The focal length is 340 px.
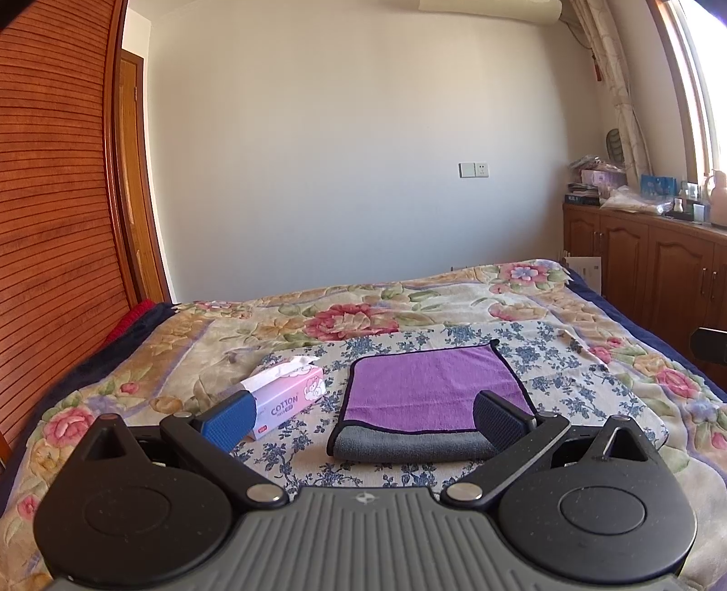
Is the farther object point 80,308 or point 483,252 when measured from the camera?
point 483,252

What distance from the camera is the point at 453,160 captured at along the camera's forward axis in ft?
5.667

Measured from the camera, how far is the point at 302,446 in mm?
443

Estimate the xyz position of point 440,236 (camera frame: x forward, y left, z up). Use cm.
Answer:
(187.7, -42.1, 45.3)

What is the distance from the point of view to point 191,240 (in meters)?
1.866

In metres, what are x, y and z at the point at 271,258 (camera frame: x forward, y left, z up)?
(1.919, 0.567, 0.330)

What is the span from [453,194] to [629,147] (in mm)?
1106

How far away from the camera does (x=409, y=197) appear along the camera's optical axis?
180.4cm

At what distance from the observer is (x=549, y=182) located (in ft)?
5.713

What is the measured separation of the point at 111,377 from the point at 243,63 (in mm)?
1863

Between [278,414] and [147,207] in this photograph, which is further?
[147,207]

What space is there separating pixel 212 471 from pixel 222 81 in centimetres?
220.8

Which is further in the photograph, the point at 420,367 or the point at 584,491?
the point at 420,367

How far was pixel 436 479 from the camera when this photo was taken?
0.359 meters

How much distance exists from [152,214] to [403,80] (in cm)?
169.4

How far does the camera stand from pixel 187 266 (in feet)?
6.303

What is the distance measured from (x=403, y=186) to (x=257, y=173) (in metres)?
0.834

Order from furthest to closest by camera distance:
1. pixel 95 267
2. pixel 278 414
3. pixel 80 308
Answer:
1. pixel 95 267
2. pixel 80 308
3. pixel 278 414

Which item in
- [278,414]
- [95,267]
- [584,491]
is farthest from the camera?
[95,267]

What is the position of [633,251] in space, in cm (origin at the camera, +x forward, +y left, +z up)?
(119.7, -123.9, 29.8)

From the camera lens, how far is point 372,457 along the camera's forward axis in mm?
390

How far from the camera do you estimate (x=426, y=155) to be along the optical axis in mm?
1721

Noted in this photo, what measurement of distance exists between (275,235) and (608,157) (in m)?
2.216
